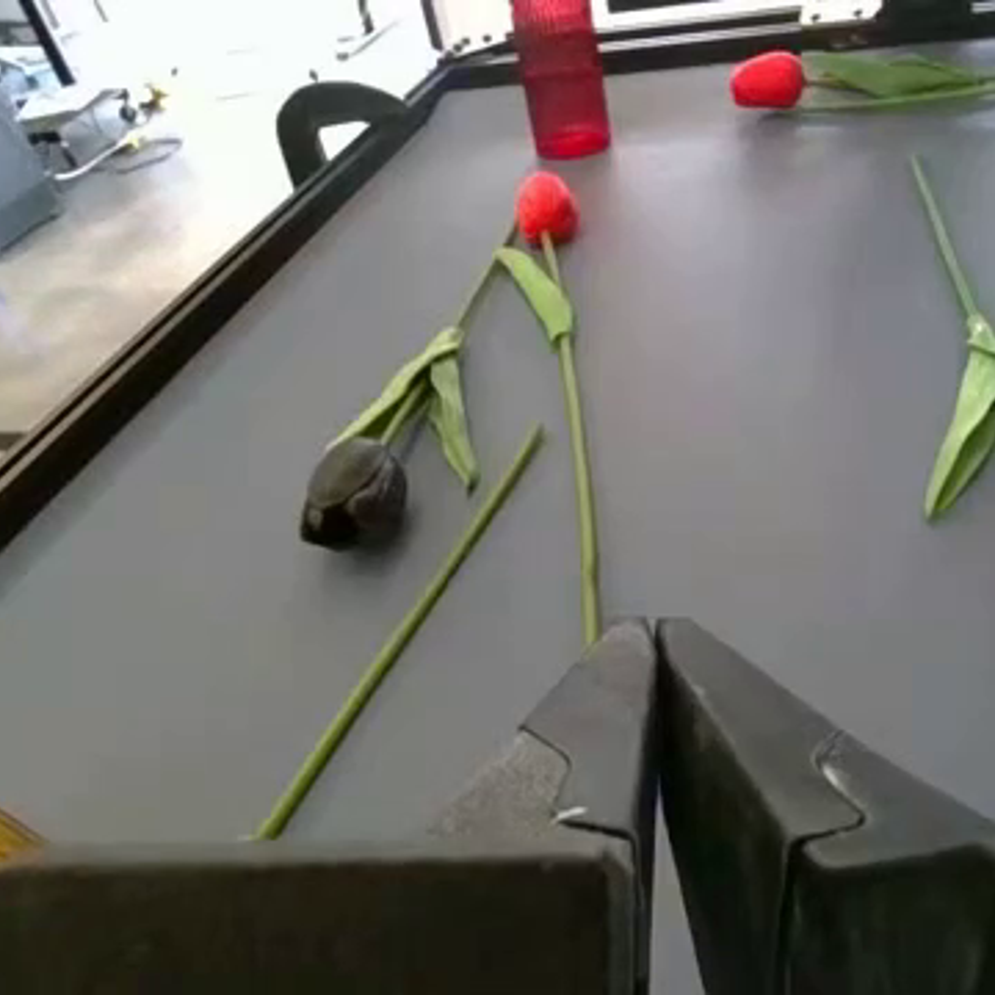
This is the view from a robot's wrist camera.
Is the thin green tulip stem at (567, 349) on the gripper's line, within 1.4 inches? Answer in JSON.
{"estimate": true}
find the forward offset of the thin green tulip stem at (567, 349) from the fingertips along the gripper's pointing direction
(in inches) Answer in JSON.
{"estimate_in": 12.0}
